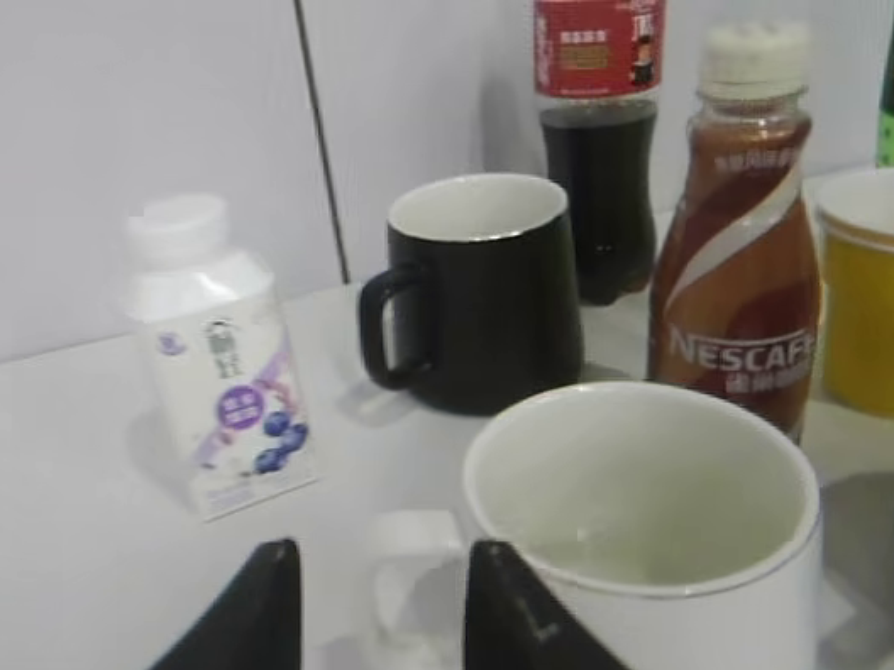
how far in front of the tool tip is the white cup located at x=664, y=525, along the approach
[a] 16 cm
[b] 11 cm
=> b
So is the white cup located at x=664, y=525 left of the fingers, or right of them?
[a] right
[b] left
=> a
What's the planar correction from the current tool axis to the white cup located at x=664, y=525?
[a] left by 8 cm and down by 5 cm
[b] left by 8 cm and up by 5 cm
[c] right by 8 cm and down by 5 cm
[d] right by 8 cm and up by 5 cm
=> c
